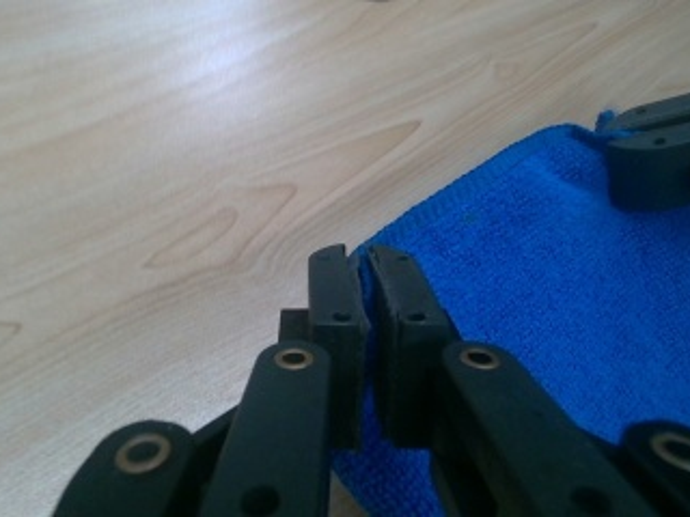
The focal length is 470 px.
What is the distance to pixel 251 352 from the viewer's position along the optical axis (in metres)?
0.14

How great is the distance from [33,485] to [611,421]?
14.5 centimetres

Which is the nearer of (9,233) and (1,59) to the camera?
(9,233)

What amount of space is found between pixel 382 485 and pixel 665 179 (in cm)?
15.6

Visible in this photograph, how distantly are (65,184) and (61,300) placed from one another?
4.4 cm

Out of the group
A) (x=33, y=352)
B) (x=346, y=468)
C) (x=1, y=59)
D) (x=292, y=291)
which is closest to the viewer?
(x=346, y=468)

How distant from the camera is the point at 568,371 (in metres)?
0.13

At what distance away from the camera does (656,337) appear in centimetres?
14.9

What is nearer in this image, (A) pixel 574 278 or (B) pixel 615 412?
(B) pixel 615 412

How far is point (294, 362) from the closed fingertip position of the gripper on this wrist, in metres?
0.04

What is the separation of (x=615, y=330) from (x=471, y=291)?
4.5 cm

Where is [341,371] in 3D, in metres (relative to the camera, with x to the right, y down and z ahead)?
(-0.001, 0.019, 0.078)

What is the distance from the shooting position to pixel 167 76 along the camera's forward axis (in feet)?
0.62

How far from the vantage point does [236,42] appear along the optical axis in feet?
0.69

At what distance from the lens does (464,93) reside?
232 mm

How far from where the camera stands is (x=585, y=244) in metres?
0.18

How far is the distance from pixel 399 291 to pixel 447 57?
198 millimetres

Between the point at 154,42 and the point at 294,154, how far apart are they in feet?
0.28

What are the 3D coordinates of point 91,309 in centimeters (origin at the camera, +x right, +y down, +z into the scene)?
(-7.4, 1.5, 13.1)

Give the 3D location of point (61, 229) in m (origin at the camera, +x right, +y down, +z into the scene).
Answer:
(-0.090, -0.009, 0.142)

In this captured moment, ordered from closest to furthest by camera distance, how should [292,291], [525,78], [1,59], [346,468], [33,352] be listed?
[346,468], [33,352], [292,291], [1,59], [525,78]

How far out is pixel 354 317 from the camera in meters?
0.08

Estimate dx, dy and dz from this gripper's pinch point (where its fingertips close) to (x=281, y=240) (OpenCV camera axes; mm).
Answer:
(-23, -14, 47)

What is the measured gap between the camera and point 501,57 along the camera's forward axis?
0.26m

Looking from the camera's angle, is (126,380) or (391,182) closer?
(126,380)

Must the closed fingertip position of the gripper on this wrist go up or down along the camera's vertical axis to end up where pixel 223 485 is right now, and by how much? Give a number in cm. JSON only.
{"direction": "down", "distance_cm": 1.6}

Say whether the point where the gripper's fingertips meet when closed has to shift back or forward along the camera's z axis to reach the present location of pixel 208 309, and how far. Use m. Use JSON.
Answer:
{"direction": "forward", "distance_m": 0.027}
